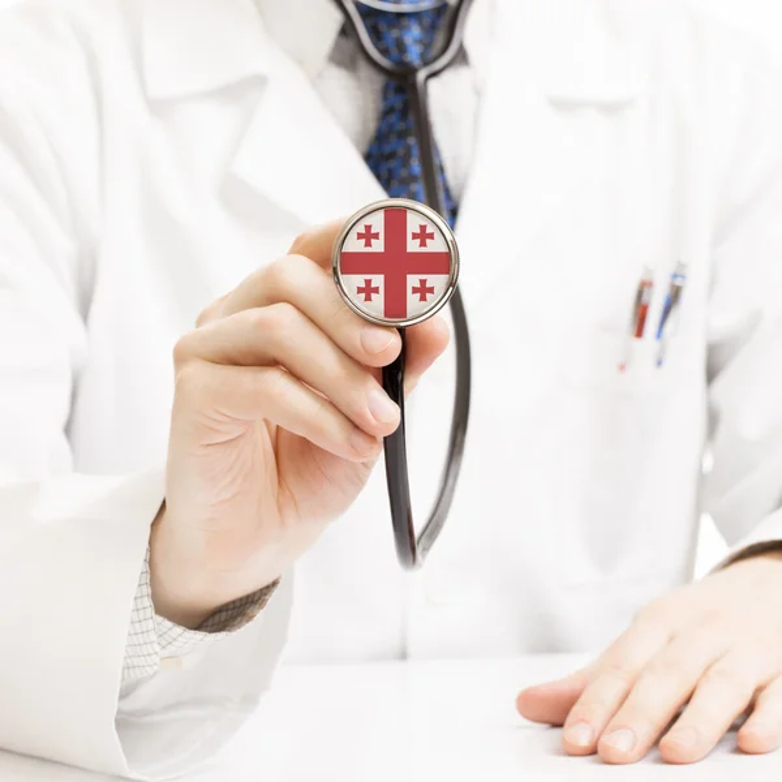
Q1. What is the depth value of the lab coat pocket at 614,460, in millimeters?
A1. 817

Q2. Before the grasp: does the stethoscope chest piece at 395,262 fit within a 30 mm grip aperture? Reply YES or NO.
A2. NO

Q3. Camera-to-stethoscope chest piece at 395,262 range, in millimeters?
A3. 536

